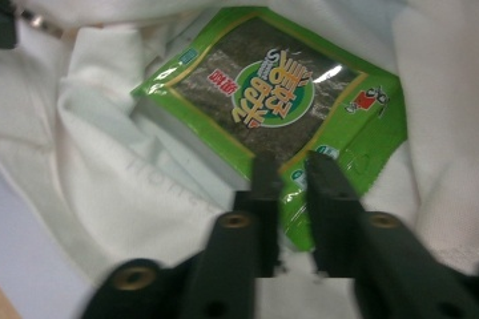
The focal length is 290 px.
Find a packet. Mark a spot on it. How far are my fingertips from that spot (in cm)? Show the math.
Where the fingertips would meet: at (289, 176), depth ≈ 11.2 cm
Packet: at (270, 92), depth ≈ 17.7 cm
Forward = object depth - fingertip depth = 17.7 - 11.2 = 6.5 cm
Right of the fingertips ≈ -0.6 cm
Down from the fingertips ≈ -4.7 cm
Total distance = √(forward² + right² + down²) = √(6.5² + (-0.6)² + (-4.7)²) = 8.0 cm
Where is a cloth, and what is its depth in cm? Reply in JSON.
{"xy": [127, 189], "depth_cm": 14.4}
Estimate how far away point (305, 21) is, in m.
0.175
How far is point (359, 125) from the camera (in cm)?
15.8
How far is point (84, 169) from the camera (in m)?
0.156
